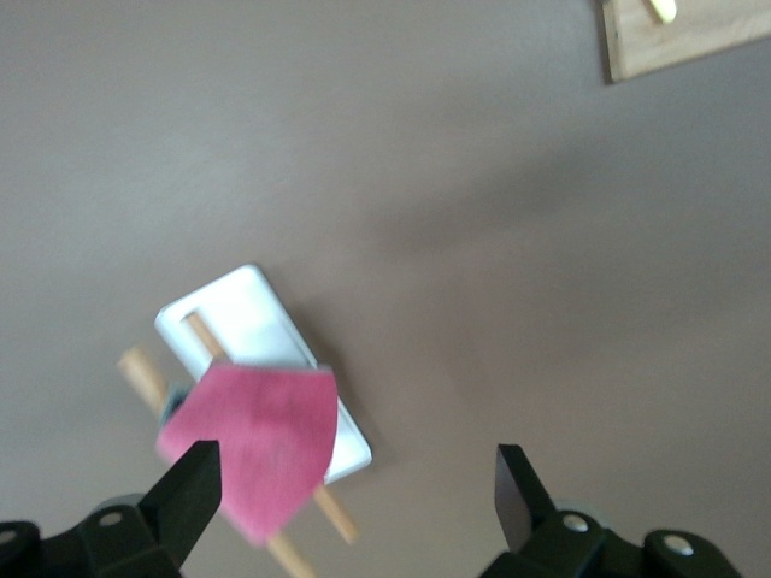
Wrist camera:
Would the hand remain short of the white tray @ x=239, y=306 following a 15 inches forward move along its axis? Return JSON. Answer: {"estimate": false}
For the fingers to point straight at the white tray, how much horizontal and vertical travel is needed in inches? Return JSON. Use signs: + is right and down. Answer: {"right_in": -5.1, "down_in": -1.1}
